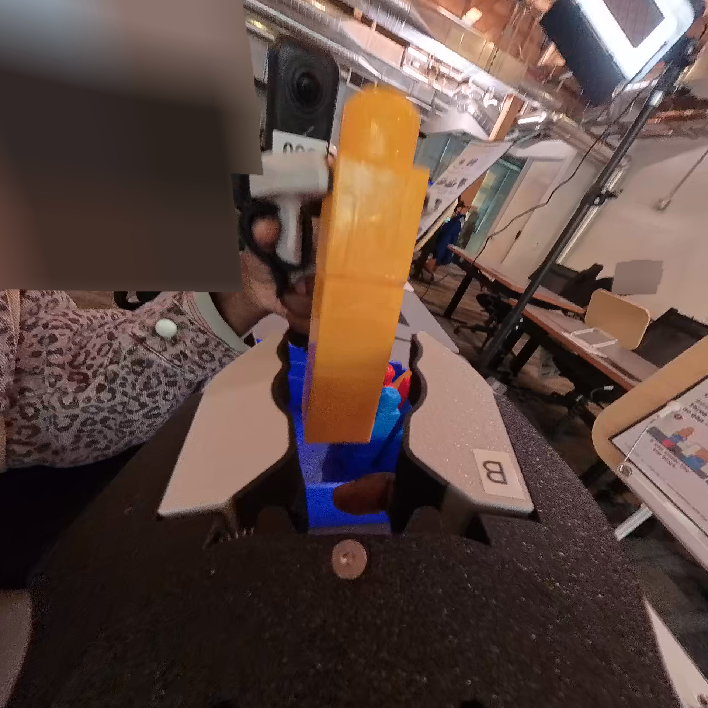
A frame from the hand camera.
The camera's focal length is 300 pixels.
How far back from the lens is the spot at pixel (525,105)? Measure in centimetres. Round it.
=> 466 centimetres
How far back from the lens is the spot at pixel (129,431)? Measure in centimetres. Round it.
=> 28 centimetres
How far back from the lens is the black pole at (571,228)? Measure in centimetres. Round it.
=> 65 centimetres
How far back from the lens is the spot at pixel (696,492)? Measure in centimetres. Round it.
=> 29 centimetres
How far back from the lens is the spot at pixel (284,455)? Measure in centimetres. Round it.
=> 7 centimetres
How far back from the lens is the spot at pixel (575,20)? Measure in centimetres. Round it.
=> 62 centimetres
